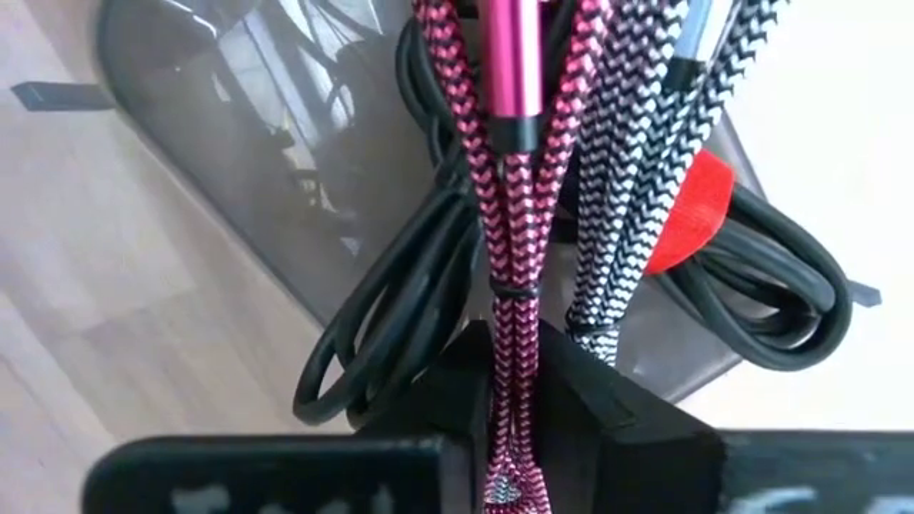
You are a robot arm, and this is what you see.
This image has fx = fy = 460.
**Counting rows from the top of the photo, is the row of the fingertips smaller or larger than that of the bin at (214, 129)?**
larger

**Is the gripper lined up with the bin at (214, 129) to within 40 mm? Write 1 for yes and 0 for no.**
0

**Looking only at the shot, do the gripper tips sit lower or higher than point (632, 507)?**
higher

